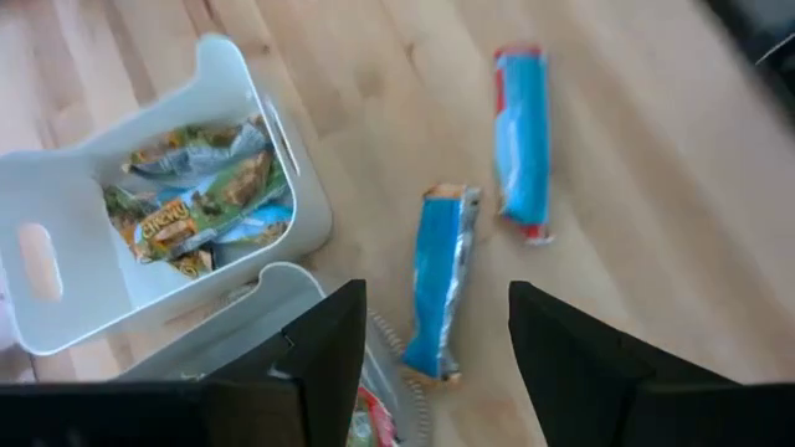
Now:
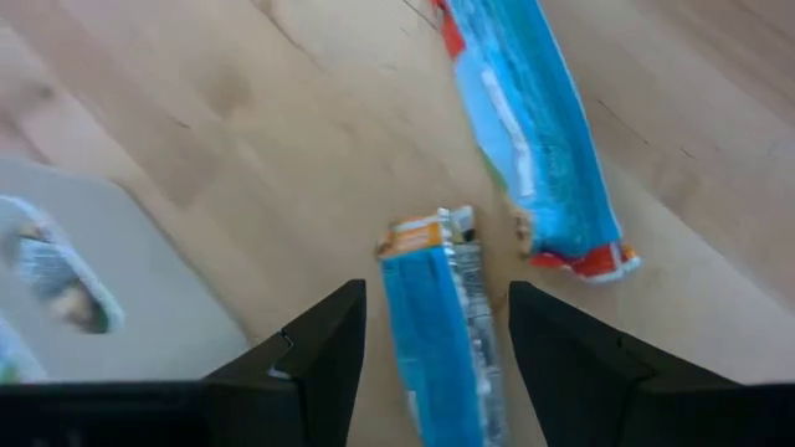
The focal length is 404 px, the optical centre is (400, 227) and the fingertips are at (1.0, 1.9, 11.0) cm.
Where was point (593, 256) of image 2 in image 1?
[531, 228]
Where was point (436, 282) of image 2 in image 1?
[450, 219]
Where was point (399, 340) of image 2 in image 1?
[419, 243]
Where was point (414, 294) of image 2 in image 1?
[436, 222]
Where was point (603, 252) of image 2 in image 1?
[536, 228]
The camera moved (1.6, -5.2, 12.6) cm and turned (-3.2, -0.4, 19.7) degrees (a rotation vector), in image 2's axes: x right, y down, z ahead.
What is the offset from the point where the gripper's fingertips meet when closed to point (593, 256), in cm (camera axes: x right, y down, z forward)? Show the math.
Same point in image 1: (531, 228)
Lens distortion: small
Corrected for the turn = (531, 228) rotated by (3.2, 0.4, -19.7) degrees = (523, 161)
Disparity in y = 161 − 256 = -95 px
Pixels from centre = 161 − 227 = -66 px
Depth = (focal length × move down − pixels from centre × move ahead) ÷ disparity = (404 × (-5.2) − (-66) × 12.6) ÷ (-95) = (-2100.8 − (-831.6)) ÷ (-95) = -1269.2 ÷ (-95) = 13.4 cm
Right of the camera = (x − centre x) × depth ÷ focal length = (593 − 400) × 13.4 ÷ 404 = 6.4 cm
Down from the camera = (y − centre y) × depth ÷ focal length = (256 − 227) × 13.4 ÷ 404 = 1.0 cm
From the fingertips = (right, down, depth) − fingertips = (6.4, 1.0, 13.4) − (1.0, 1.9, 11.0) = (5.4, -0.9, 2.4) cm
If I closed now, would that point be between the fingertips? no
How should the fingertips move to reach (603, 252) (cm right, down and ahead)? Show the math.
Same point in image 1: (536, 228)
Lens distortion: small
Corrected for the turn = (536, 228) rotated by (3.2, 0.4, -19.7) degrees = (528, 159)
Disparity in y = 159 − 252 = -93 px
Pixels from centre = 159 − 227 = -68 px
Depth = (focal length × move down − pixels from centre × move ahead) ÷ disparity = (404 × (-5.2) − (-68) × 12.6) ÷ (-93) = (-2100.8 − (-856.8)) ÷ (-93) = -1244 ÷ (-93) = 13.4 cm
Right of the camera = (x − centre x) × depth ÷ focal length = (603 − 400) × 13.4 ÷ 404 = 6.7 cm
Down from the camera = (y − centre y) × depth ÷ focal length = (252 − 227) × 13.4 ÷ 404 = 0.8 cm
From the fingertips = (right, down, depth) − fingertips = (6.7, 0.8, 13.4) − (1.0, 1.9, 11.0) = (5.7, -1.1, 2.4) cm
If I closed now, would that point be between the fingertips? no
